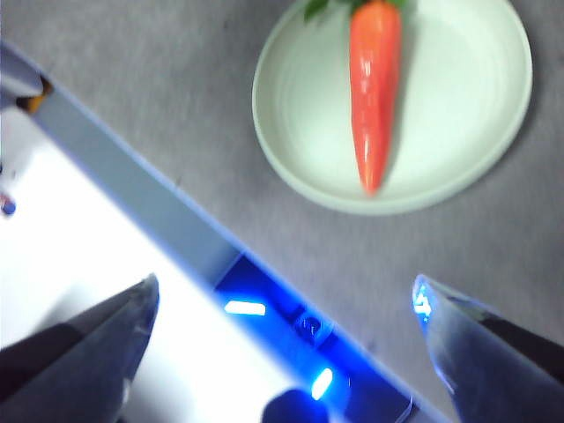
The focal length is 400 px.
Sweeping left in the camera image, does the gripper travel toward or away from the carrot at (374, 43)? Away from.
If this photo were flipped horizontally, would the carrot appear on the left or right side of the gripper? Left.
